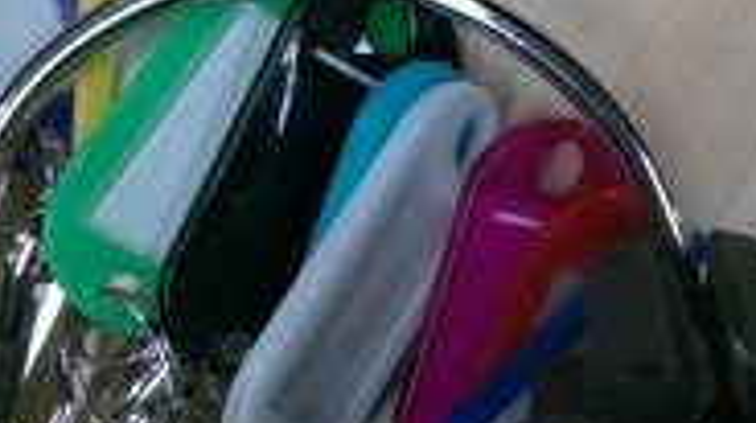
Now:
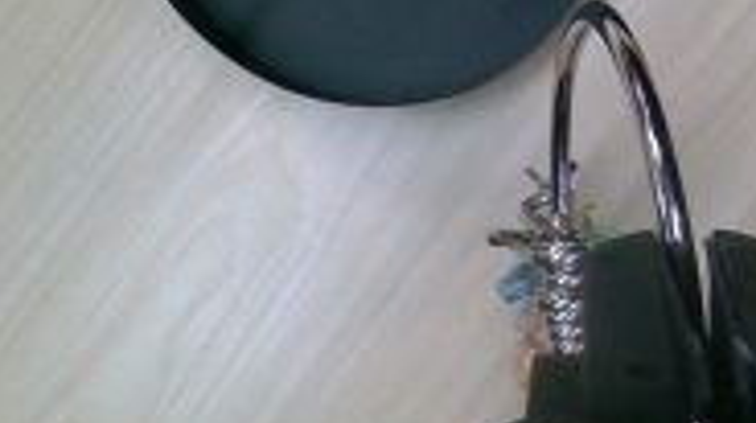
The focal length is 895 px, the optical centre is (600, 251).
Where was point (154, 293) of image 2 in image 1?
out of view
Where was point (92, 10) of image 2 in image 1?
out of view
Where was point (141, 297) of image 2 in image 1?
out of view
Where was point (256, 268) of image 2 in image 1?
out of view
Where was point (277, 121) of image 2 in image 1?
out of view
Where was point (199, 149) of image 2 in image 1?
out of view
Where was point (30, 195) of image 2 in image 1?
out of view
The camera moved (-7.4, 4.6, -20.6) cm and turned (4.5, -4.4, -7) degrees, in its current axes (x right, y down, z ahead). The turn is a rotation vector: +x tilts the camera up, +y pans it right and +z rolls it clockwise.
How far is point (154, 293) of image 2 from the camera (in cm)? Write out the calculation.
Same point in image 1: out of view, so can't triangulate
Depth by eye: about 31.2 cm
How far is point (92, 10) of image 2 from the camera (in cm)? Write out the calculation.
Same point in image 1: out of view, so can't triangulate
Depth by eye: about 29.6 cm
